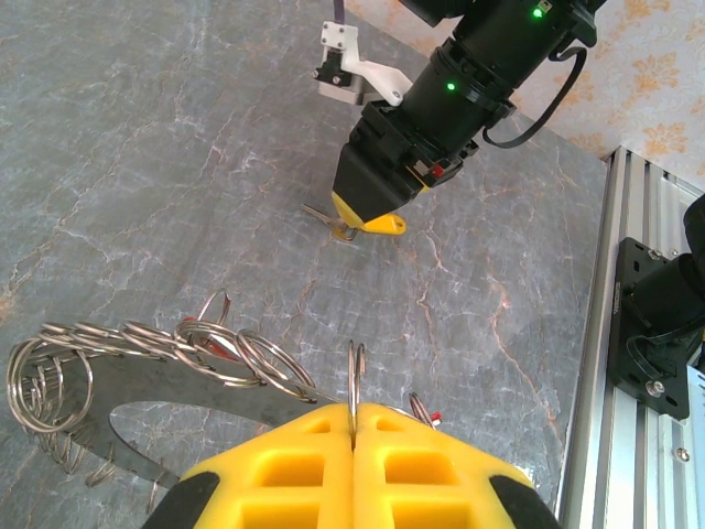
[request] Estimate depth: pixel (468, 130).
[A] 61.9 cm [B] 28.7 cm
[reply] B
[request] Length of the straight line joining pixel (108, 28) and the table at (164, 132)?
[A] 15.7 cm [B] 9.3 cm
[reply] A
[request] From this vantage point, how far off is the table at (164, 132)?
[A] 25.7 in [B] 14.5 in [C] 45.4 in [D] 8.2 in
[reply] B
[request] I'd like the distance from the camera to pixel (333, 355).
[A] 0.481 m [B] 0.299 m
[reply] B
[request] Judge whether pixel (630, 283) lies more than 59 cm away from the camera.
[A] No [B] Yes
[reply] A
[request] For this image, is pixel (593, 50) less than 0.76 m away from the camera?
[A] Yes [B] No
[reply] A
